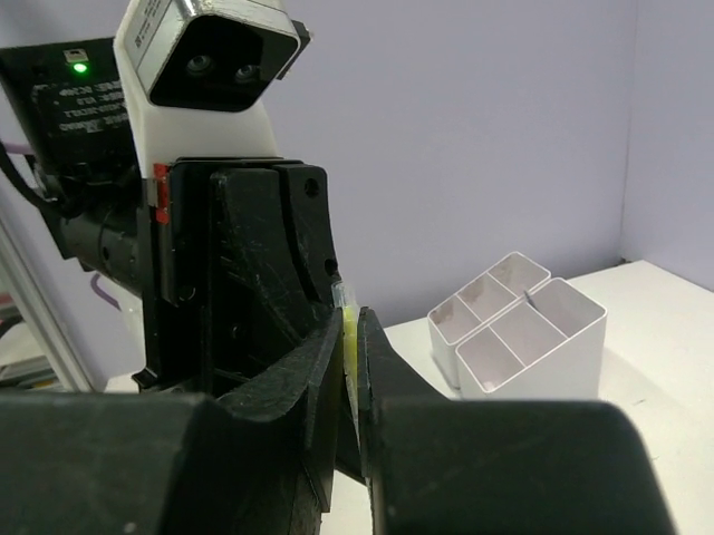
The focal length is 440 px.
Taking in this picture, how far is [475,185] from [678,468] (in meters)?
0.485

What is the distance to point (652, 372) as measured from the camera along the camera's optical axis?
53.9cm

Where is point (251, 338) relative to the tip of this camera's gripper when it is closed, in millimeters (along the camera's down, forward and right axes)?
(8, 12, -36)

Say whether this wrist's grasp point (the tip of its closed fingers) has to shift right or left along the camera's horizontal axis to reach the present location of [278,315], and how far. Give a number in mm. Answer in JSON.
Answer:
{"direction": "left", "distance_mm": 23}

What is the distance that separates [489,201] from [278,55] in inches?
26.25

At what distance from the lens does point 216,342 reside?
155mm

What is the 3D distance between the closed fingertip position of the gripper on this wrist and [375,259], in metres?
0.615

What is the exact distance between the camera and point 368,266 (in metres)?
0.766

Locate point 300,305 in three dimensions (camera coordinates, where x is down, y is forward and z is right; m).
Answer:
(0.014, 0.151, -0.023)

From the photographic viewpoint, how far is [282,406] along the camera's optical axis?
70 mm

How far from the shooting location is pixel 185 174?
0.142 meters

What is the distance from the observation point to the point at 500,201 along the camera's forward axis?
77.6cm

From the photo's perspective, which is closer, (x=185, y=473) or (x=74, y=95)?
(x=185, y=473)

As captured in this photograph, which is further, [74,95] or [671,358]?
[671,358]

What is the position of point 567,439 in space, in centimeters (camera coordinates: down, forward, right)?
(1.3, 3.2, 1.5)

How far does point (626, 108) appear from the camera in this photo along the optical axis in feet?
2.505

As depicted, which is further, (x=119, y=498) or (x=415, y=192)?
(x=415, y=192)

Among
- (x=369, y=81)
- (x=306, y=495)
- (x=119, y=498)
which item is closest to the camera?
(x=119, y=498)

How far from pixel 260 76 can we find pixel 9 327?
2.686 ft

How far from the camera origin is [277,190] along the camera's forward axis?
15.6cm

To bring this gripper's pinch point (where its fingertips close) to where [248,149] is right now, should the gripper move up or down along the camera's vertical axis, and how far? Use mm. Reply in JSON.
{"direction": "up", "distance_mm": 62}

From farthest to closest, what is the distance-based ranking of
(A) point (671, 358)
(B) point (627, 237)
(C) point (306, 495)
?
(B) point (627, 237)
(A) point (671, 358)
(C) point (306, 495)

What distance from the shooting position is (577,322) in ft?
1.669

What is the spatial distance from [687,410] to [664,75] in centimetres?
51.0

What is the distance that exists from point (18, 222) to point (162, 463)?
2.490ft

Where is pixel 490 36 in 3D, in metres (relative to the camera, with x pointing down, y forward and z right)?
(-0.347, 0.660, 0.188)

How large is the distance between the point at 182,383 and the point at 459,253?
68.1 cm
